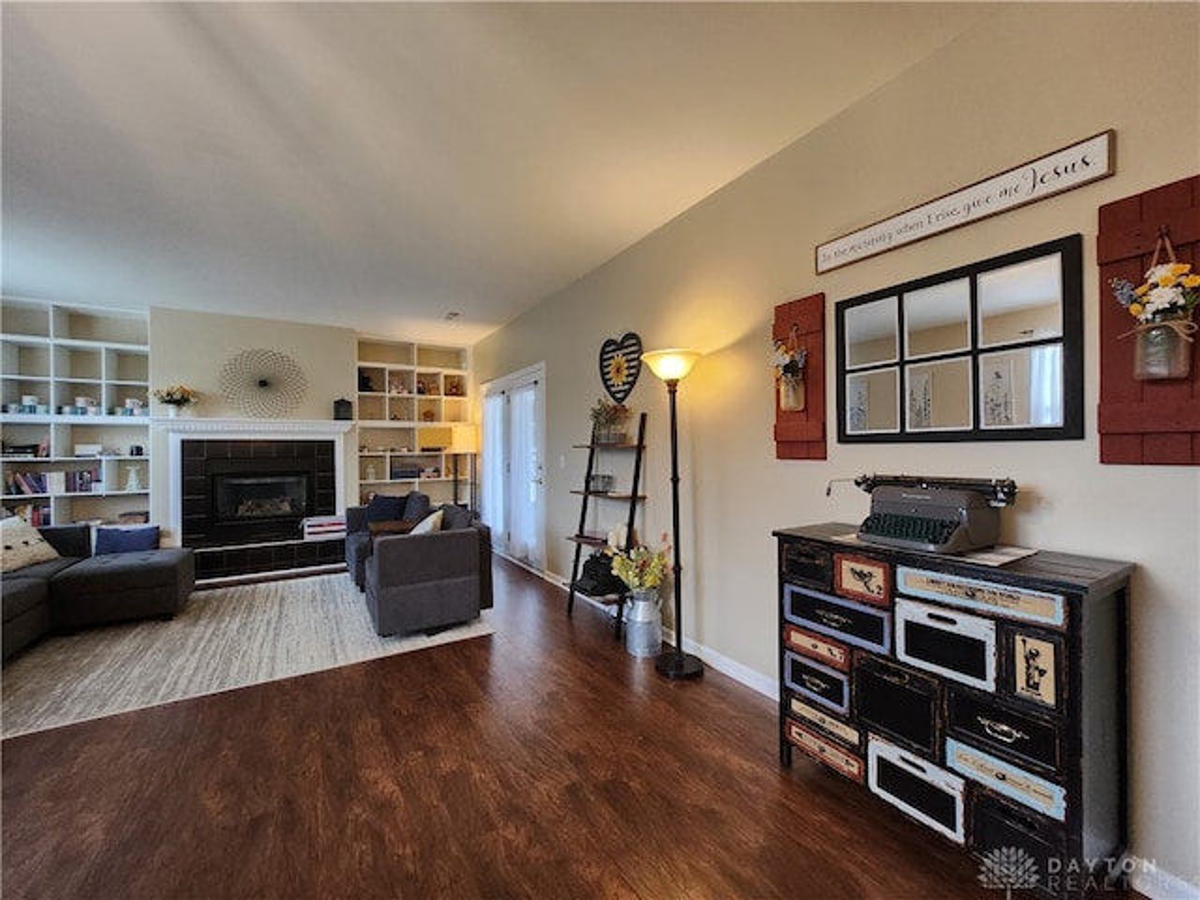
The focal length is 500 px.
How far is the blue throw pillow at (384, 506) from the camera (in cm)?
519.9
